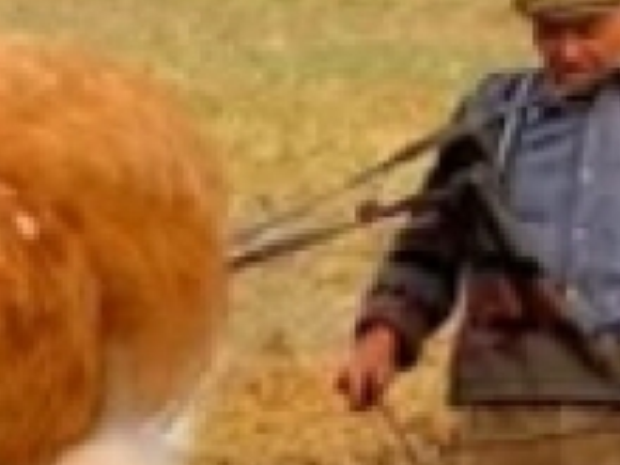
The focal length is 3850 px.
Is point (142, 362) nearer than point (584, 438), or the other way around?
point (142, 362)

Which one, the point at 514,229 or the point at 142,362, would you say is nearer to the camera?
the point at 142,362

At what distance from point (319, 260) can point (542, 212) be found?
7.13 m

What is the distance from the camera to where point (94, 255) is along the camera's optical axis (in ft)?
18.2

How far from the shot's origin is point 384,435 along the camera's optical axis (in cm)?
1101

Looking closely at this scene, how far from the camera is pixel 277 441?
10.9m

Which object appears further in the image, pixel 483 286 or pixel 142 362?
pixel 483 286

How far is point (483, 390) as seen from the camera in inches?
274

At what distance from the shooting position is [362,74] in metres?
20.2

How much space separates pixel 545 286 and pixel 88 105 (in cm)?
133

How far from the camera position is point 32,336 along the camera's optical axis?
207 inches

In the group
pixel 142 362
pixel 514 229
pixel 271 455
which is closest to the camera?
pixel 142 362

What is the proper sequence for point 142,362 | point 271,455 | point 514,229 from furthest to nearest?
point 271,455 → point 514,229 → point 142,362

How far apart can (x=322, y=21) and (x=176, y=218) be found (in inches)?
700

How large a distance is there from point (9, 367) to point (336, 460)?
561cm

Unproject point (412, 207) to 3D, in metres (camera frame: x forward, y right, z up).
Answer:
(6.70, 0.18, 0.04)

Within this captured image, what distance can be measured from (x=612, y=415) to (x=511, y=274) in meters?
0.33

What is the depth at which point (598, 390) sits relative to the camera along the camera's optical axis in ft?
22.4

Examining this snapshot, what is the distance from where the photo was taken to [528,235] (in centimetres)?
683

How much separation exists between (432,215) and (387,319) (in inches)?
8.0

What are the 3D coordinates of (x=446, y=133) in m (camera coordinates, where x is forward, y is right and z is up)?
(6.71, 0.24, 0.17)

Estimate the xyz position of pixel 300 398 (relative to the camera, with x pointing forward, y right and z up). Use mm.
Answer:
(11489, -29, -496)

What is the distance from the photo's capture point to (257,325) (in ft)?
41.2
